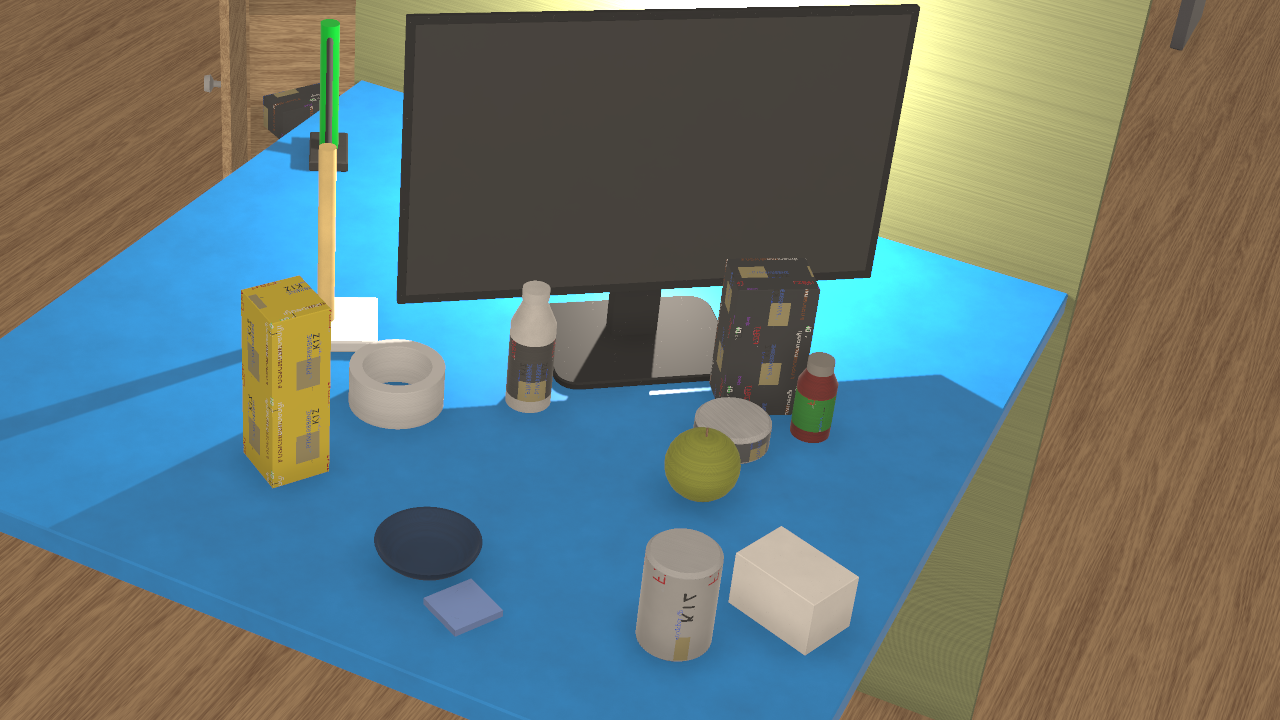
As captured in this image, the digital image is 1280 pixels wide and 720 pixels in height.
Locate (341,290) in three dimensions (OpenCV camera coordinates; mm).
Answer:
(-355, -83, 2457)

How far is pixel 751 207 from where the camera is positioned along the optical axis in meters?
2.346

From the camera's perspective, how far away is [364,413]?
223.7cm

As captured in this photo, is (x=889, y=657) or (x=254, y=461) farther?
(x=889, y=657)

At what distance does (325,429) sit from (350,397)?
12.8 cm

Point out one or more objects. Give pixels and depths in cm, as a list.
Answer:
- bottle (815, 399): 225.6 cm
- box (764, 331): 225.8 cm

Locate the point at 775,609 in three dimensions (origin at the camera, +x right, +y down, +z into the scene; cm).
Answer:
(13.1, 24.2, 200.1)

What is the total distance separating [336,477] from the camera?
215.7 centimetres

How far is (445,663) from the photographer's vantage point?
76.32 inches

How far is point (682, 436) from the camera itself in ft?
7.088

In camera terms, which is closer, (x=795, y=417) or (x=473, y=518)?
(x=473, y=518)

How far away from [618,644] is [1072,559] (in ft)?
5.206

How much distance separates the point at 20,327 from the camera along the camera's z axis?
91.73 inches

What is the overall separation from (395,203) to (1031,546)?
1.331 metres

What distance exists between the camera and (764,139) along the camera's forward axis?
7.541ft

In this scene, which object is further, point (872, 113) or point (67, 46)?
point (67, 46)

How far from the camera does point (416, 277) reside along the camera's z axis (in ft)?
7.504

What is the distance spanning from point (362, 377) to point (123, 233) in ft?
6.146
